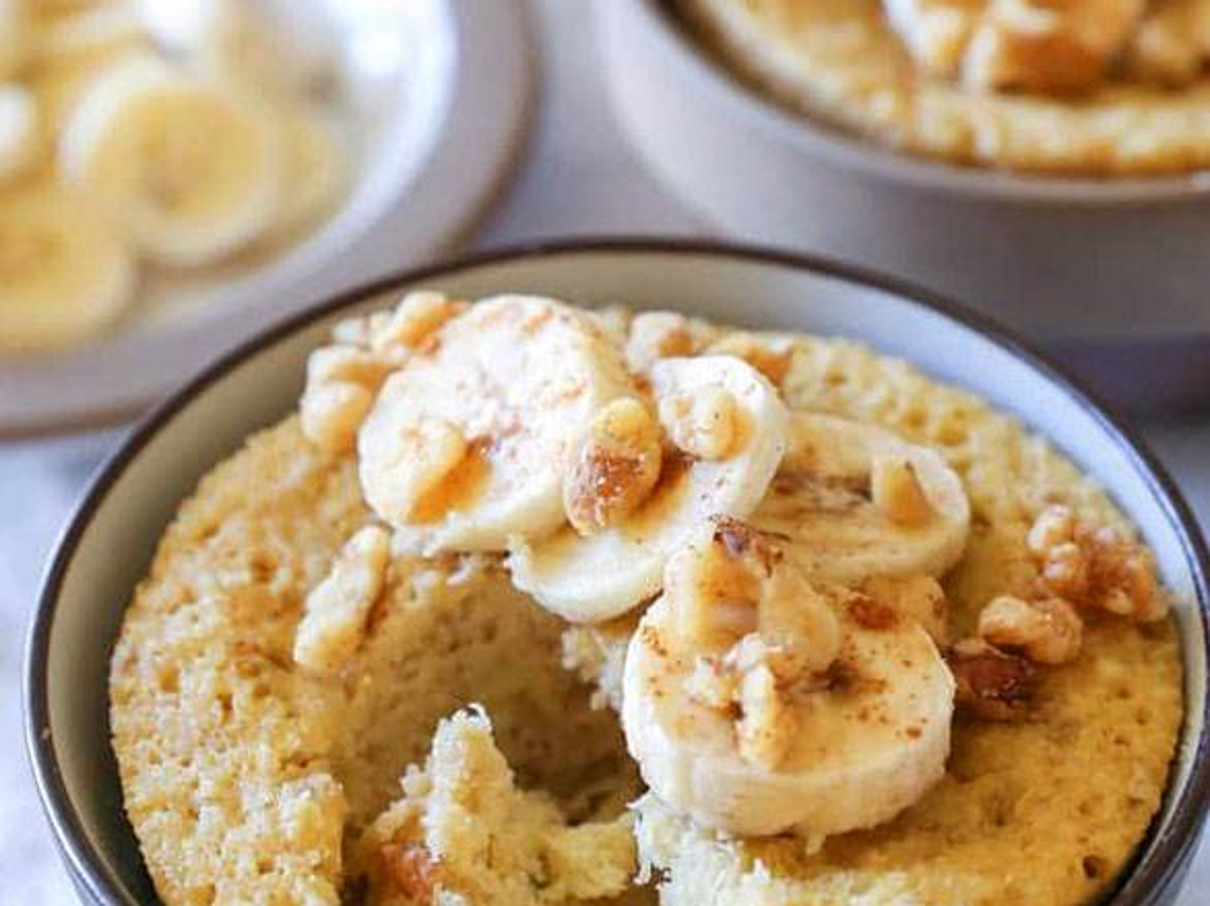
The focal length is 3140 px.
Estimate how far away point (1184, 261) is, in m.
0.374
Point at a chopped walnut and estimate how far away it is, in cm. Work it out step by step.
Pixel: (748, 609)
Edge pixels: (672, 558), (831, 663)
Span in pixels = sqrt((831 - 672)^2 + (663 - 558)^2) = 191 px
Real span: about 1.7 cm
Depth = focal length * real span / span in pixels = 3140 * 1.7 / 191 = 27.9 cm
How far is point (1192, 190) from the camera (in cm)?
36.9
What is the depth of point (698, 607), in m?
0.287
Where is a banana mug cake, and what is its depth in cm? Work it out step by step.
Pixel: (647, 698)
Edge pixels: (118, 665), (1175, 723)
Span in pixels = sqrt((1175 - 118)^2 + (723 - 665)^2) = 1059 px
Real span: about 10.3 cm
Depth = focal length * real span / span in pixels = 3140 * 10.3 / 1059 = 30.5 cm
